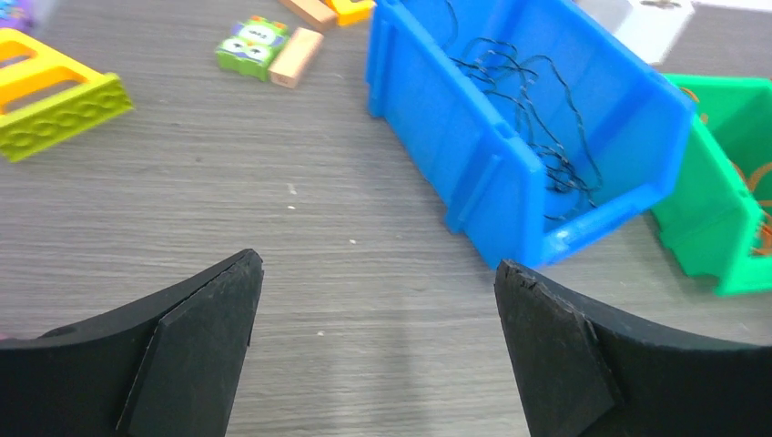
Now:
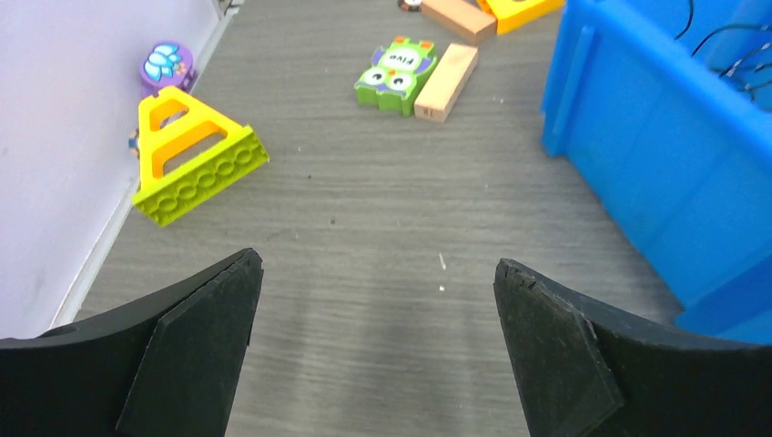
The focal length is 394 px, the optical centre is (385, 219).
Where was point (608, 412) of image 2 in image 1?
on the gripper
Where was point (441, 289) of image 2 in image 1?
[291, 207]
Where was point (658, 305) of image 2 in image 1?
[436, 212]
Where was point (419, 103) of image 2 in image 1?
[273, 70]
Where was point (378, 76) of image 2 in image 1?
[237, 46]
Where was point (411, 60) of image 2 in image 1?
[264, 36]
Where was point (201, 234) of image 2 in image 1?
[62, 169]
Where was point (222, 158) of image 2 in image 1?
[83, 100]
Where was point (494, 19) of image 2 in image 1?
[336, 13]
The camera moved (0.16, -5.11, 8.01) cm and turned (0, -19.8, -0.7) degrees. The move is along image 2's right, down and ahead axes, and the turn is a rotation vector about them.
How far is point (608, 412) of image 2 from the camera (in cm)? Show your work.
Match in image 1: it moves with the camera, so can't triangulate
Estimated depth ≈ 7.5 cm
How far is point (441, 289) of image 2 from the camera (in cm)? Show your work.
Match in image 1: (291, 207)
Lens distortion: small
With the camera's turn undone = (291, 207) rotated by (0, 19.8, 0.7) degrees = (429, 207)
Shift in y = 207 - 289 = -82 px
Pixels from centre = 207 - 219 = -12 px
Depth = (focal length * move down - pixels from centre * move ahead) / shift = (394 * (-5.11) - (-12) * 8.01) / (-82) = (-2013.34 - (-96.12)) / (-82) = -1917.22 / (-82) = 23.4 cm
